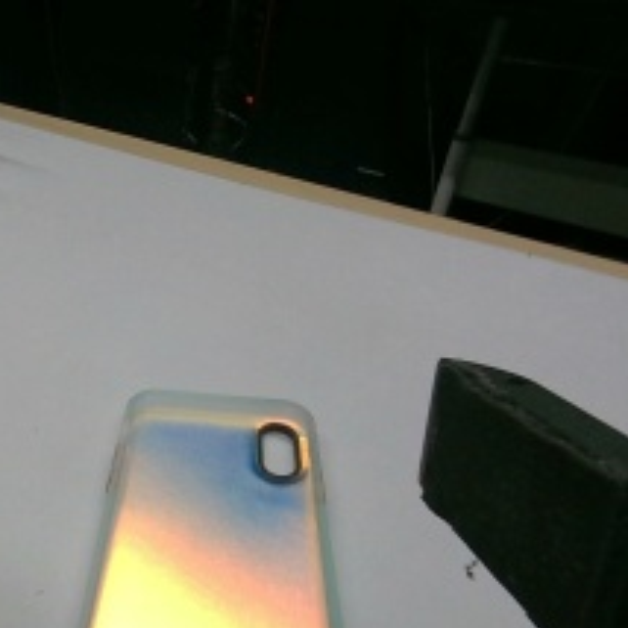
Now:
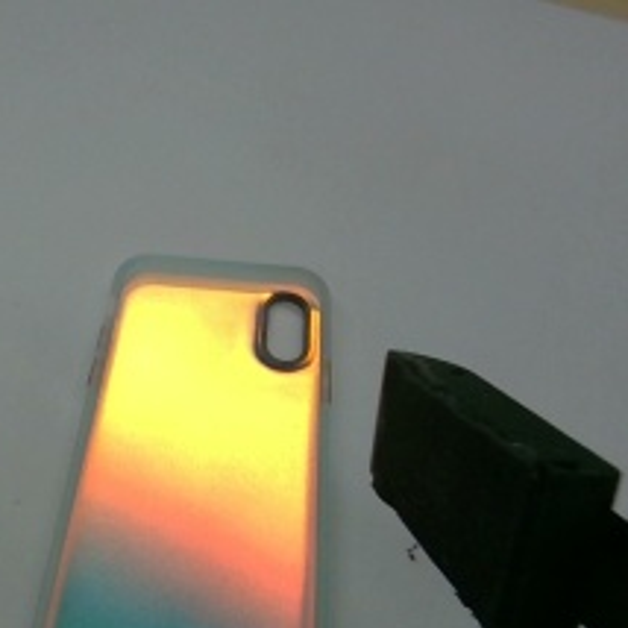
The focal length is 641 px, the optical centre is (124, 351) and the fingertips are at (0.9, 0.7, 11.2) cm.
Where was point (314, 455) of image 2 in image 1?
[317, 546]
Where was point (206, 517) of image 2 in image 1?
[226, 598]
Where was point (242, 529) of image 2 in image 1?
[258, 609]
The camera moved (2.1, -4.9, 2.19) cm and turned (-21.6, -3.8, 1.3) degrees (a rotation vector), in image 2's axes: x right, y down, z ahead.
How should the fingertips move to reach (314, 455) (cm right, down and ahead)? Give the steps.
In image 1: (317, 546)
Lens distortion: small
Without the rotation = (317, 546) rotated by (21.6, 3.8, -1.3) degrees = (358, 295)
Parallax in y = 295 − 455 = -160 px
Pixels from centre = 295 − 351 = -56 px
Depth = (focal length × move down − pixels from centre × move ahead) / parallax = (641 × (-4.9) − (-56) × 2.19) / (-160) = (-3140.9 − (-122.64)) / (-160) = -3018.26 / (-160) = 18.9 cm
Right of the camera = (x − centre x) × depth / focal length = (314 − 124) × 18.9 / 641 = 5.6 cm
Down from the camera = (y − centre y) × depth / focal length = (455 − 351) × 18.9 / 641 = 3.1 cm
Offset = (right, down, depth) − fingertips = (5.6, 3.1, 18.9) − (0.9, 0.7, 11.2) = (4.7, 2.4, 7.7) cm
Between the fingers? no
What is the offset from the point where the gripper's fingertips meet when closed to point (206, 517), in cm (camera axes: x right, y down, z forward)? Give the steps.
In image 1: (226, 598)
Lens distortion: small
Without the rotation = (226, 598) rotated by (21.6, 3.8, -1.3) degrees = (265, 344)
Parallax in y = 344 − 517 = -173 px
Pixels from centre = 344 − 351 = -7 px
Depth = (focal length × move down − pixels from centre × move ahead) / parallax = (641 × (-4.9) − (-7) × 2.19) / (-173) = (-3140.9 − (-15.33)) / (-173) = -3125.57 / (-173) = 18.1 cm
Right of the camera = (x − centre x) × depth / focal length = (206 − 124) × 18.1 / 641 = 2.3 cm
Down from the camera = (y − centre y) × depth / focal length = (517 − 351) × 18.1 / 641 = 4.7 cm
Offset = (right, down, depth) − fingertips = (2.3, 4.7, 18.1) − (0.9, 0.7, 11.2) = (1.4, 4.0, 6.9) cm
Between the fingers? no
